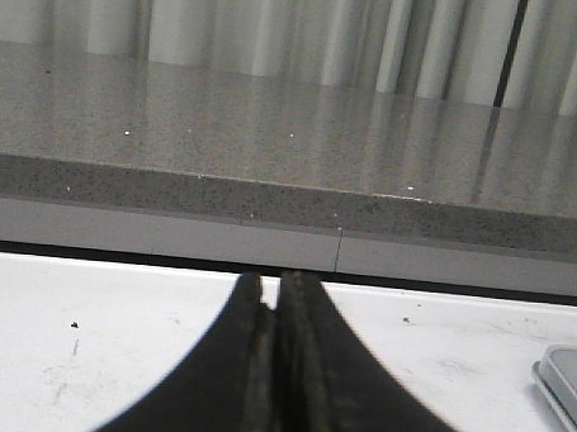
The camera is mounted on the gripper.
Q: what's the real distance pixel [433, 91] to pixel [159, 53]
I need it in cm. A rough figure will do.
A: Roughly 53 centimetres
Q: What's the distance to pixel [159, 53] from the camera position (cm)? A rough figure will do.
A: Roughly 116 centimetres
Q: What's farther from the viewpoint: pixel [187, 47] or pixel [299, 289]?
A: Pixel [187, 47]
Q: Taking pixel [362, 402] as the reference, how far behind it is pixel [405, 84] in depth (cm)? A rough figure will do.
A: Roughly 114 centimetres
Q: Estimate, in the real 3D scene, the distance from pixel [187, 47] to pixel [299, 289]. I need it in cm. A rough figure will do.
A: Roughly 110 centimetres
Q: What depth would a depth sensor at the camera report for pixel [93, 48] (cm)? A rough figure will do.
A: Roughly 113 centimetres
Q: What's the camera depth reading for pixel [433, 91] (cm)? A rough figure will do.
A: Roughly 120 centimetres
